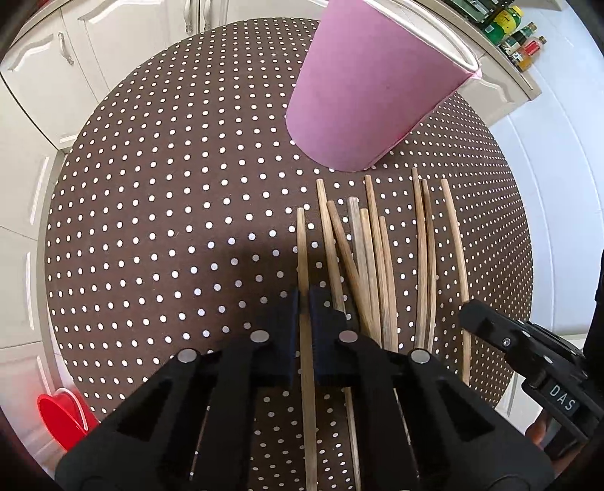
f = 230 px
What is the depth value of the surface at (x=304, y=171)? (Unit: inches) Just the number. 5.5
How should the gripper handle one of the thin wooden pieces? Grip it gently near the middle and lift it slowly so it doesn't snap or slip.
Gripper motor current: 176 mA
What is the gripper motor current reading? The gripper motor current is 176 mA.
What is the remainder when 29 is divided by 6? Five
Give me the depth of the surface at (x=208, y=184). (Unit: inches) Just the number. 4.8
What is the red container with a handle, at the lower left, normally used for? It is normally used for holding or carrying things.
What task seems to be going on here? Picking up thin wooden sticks
